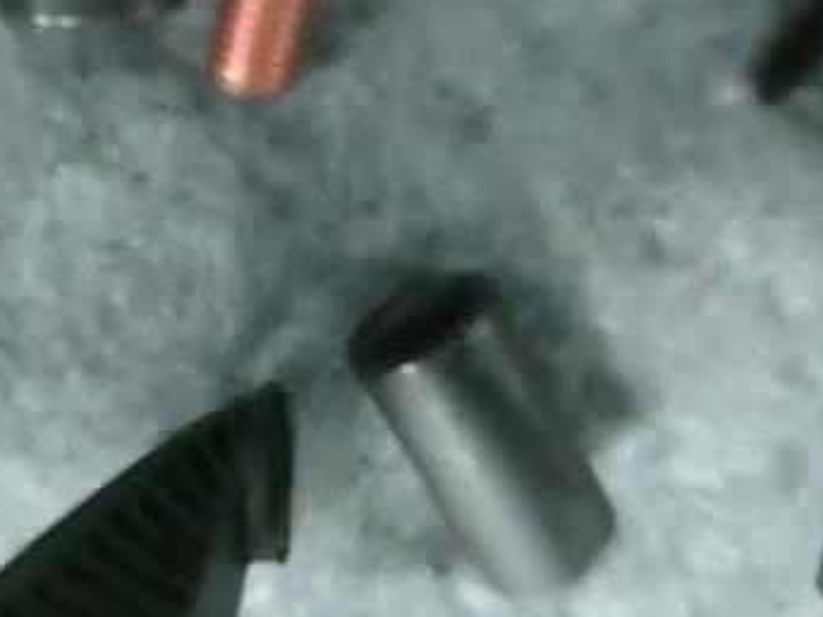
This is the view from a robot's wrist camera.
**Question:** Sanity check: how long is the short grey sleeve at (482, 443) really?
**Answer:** Roughly 38 mm.

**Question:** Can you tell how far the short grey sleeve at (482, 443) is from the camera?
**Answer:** Roughly 115 mm.

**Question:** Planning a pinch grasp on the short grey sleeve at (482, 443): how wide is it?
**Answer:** Roughly 17 mm.

